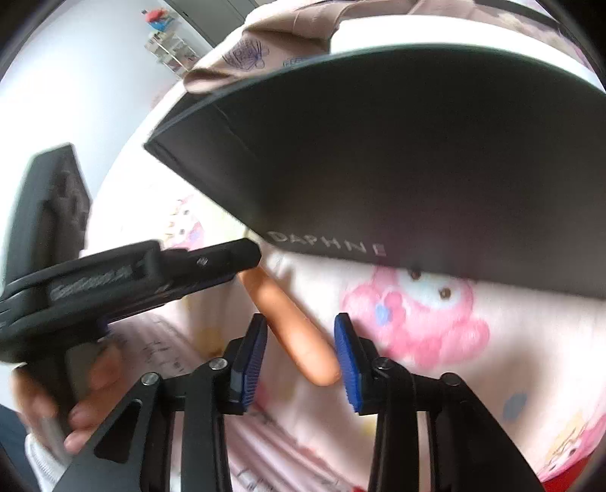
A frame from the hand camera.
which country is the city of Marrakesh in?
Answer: Marrakesh is in Morocco.
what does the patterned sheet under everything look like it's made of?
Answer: It looks like printed fabric.
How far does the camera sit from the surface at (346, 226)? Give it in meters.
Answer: 0.10 m
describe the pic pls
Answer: A black gripper with blue-tipped fingers is positioned around an orange-brown, rod-shaped object on a cartoon-print cloth, next to a dark box-like item marked DAPHNE, with a hand holding a second black device at the left.
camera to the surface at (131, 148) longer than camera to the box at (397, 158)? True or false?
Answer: true
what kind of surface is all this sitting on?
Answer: It's on a light cloth with a colorful cartoon-style print, including a pink character.
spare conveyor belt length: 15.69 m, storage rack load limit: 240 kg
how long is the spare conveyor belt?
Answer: 15.69 m
